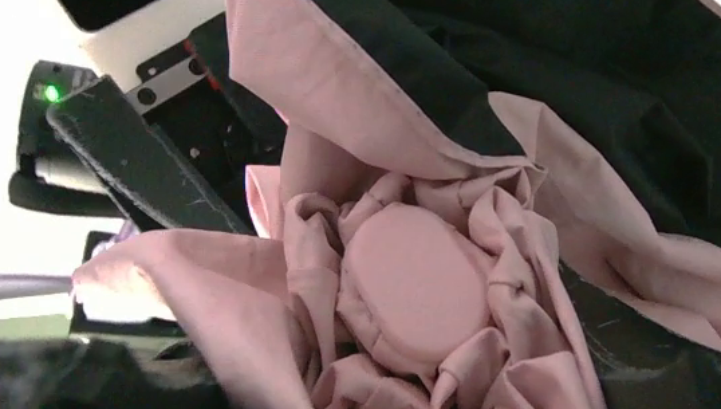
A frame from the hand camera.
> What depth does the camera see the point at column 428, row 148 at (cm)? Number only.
10.0
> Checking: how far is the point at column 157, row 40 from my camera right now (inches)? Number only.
8.7
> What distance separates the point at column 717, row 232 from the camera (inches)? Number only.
6.0
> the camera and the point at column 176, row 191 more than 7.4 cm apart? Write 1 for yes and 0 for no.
1
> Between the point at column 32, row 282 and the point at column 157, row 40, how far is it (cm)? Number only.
91.6
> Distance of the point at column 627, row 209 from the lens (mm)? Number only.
123
